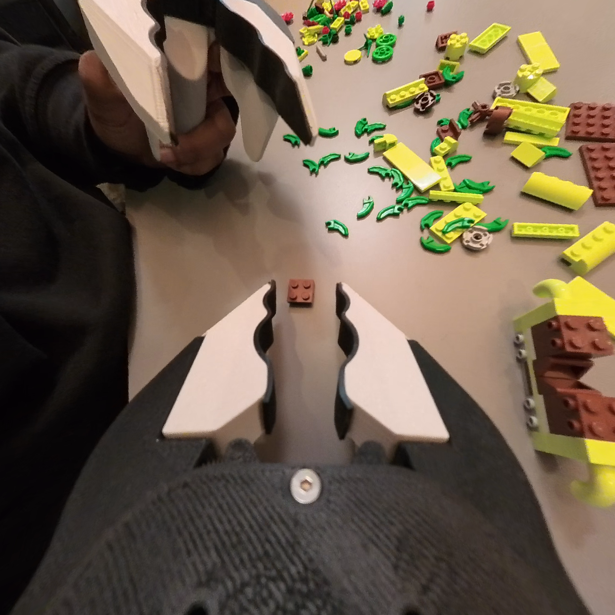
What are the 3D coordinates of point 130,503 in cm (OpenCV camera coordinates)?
(-3.5, 3.8, 5.1)

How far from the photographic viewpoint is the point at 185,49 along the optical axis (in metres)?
0.146

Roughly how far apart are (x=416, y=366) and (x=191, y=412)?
6.7 centimetres

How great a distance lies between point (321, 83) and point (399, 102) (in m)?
0.083

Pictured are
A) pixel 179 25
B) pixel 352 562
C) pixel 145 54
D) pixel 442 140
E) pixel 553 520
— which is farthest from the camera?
pixel 442 140

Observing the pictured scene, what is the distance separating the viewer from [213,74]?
17.2cm

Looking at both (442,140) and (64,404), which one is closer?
(64,404)

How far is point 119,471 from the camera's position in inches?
2.18

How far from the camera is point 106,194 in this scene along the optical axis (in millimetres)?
264

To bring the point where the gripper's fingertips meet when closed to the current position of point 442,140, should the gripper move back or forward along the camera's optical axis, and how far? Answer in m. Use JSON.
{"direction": "forward", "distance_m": 0.042}

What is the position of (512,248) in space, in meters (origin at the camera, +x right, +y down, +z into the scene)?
(0.125, -0.036, 0.158)

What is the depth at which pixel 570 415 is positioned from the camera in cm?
10.2

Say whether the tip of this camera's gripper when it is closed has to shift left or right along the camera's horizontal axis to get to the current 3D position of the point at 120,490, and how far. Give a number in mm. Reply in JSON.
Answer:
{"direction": "left", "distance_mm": 38}

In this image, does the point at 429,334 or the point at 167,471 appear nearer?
the point at 167,471

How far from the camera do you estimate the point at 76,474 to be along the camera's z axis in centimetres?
16.9

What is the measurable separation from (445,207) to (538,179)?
0.053 m

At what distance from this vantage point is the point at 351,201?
191 millimetres

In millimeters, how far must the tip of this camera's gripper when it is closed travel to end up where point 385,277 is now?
52

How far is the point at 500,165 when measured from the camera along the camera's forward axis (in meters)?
0.180

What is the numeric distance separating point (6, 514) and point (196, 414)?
18.1 cm

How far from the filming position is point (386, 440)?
2.53 inches

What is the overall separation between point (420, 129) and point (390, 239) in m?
0.103

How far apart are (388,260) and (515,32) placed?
0.249 metres

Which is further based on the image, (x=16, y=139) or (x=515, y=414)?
(x=16, y=139)

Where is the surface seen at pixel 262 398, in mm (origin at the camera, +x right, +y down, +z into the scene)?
(-12, 25, 71)

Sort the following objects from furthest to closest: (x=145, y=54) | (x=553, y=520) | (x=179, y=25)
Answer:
1. (x=179, y=25)
2. (x=553, y=520)
3. (x=145, y=54)

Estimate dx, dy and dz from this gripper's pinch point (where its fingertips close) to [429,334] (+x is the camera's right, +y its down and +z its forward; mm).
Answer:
(70, 30, -4)
